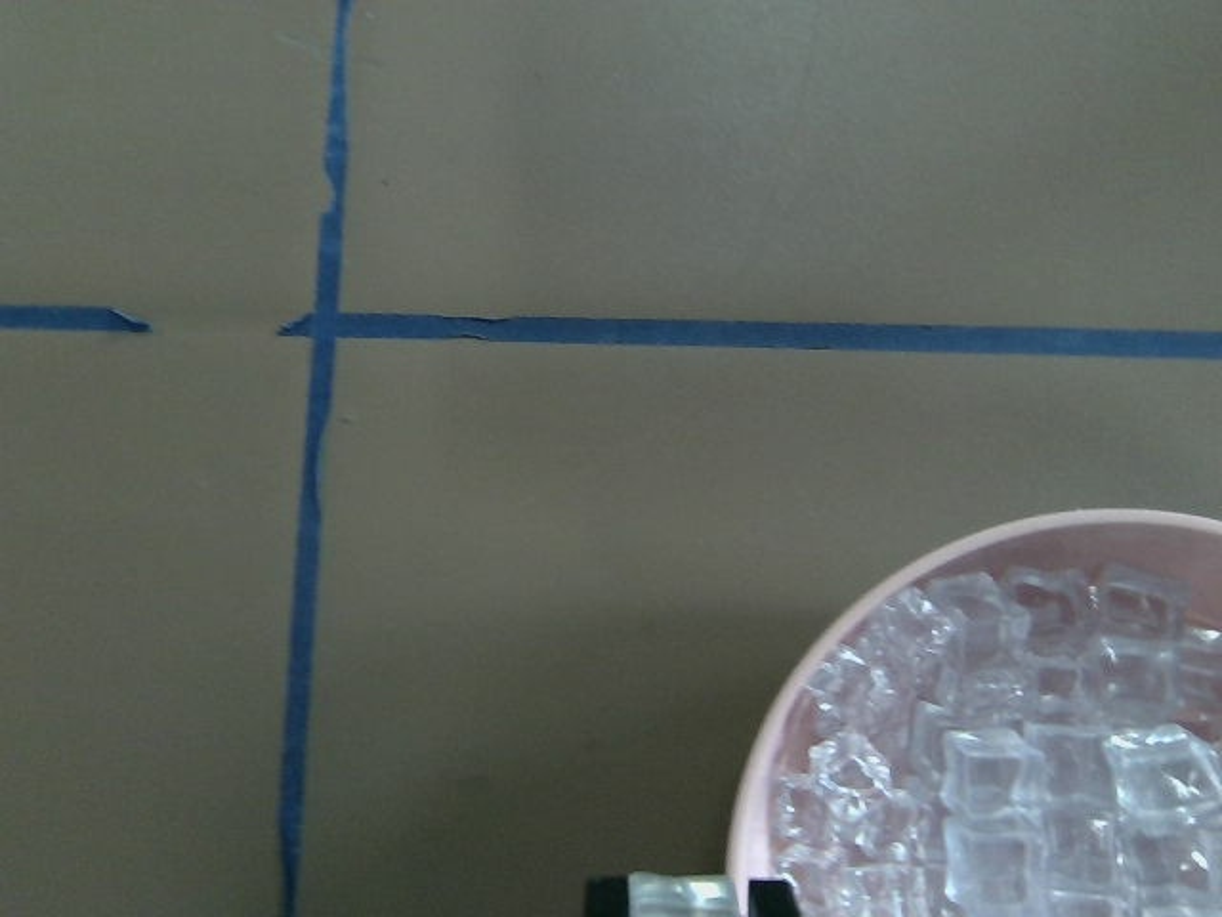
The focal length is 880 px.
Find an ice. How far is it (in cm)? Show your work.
Location: (995, 772)
Endpoints: (946, 772), (1041, 772)
Apparent size = 1041 - 946 = 95 px
True size ≈ 2.7 cm
Distance from the camera = focal length * true size / apparent size = 880 * 2.7 / 95 = 25.0 cm
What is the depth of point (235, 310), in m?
0.357
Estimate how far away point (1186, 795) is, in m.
0.255
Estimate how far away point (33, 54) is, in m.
0.376
